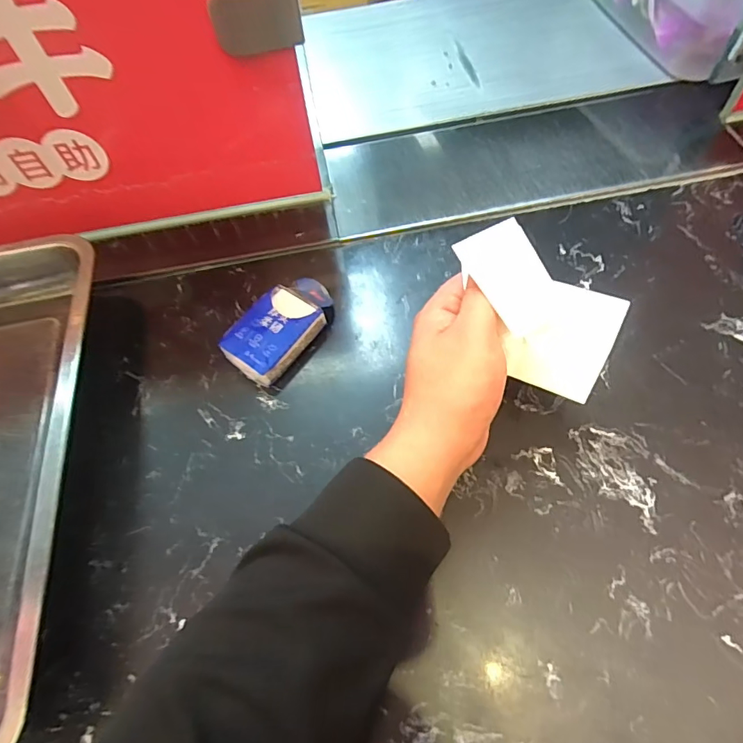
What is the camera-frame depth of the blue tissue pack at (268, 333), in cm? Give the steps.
Edge pixels: (239, 370), (323, 286)
Physical size across the line of sight: about 9.9 cm
Apparent size = sqrt((323 - 239)^2 + (370 - 286)^2) = 119 px
Focal length: about 480 px
Depth = focal length * physical size / apparent size = 480 * 9.9 / 119 = 39.9 cm
